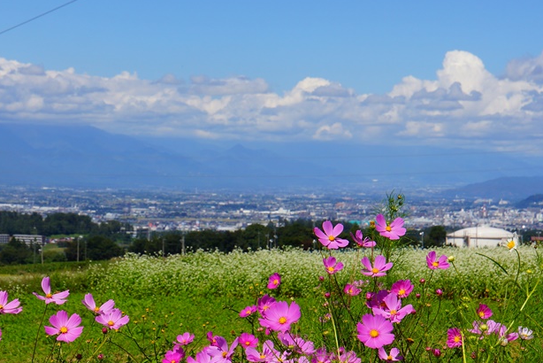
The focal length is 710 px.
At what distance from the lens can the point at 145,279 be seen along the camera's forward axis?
35.0ft

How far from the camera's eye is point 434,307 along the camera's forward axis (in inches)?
296

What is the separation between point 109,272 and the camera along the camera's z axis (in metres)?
11.4

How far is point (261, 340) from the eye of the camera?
2473 millimetres

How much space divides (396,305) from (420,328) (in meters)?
0.91

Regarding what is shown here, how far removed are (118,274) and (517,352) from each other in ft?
31.3

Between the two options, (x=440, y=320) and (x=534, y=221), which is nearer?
(x=440, y=320)

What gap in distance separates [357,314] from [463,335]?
945 millimetres

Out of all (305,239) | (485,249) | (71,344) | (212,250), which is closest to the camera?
(71,344)

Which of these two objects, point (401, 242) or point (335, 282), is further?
point (401, 242)

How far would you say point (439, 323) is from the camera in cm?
298

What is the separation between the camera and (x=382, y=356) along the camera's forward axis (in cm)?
193

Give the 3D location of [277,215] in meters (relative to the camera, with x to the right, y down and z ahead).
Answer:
(0.60, 3.78, 78.13)

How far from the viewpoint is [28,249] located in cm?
3614

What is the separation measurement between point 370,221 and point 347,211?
6870 cm

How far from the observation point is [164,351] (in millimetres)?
3252

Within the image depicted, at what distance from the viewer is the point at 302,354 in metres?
2.02

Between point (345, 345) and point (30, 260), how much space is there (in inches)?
1253

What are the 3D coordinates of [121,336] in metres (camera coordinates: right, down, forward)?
(-1.25, 1.30, 5.77)

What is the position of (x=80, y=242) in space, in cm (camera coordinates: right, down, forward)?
(-1048, 332, 3797)

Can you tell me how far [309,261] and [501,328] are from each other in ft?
31.6

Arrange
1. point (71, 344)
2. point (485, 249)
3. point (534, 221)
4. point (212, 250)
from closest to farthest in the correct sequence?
point (71, 344) → point (485, 249) → point (212, 250) → point (534, 221)

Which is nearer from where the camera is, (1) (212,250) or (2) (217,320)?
(2) (217,320)
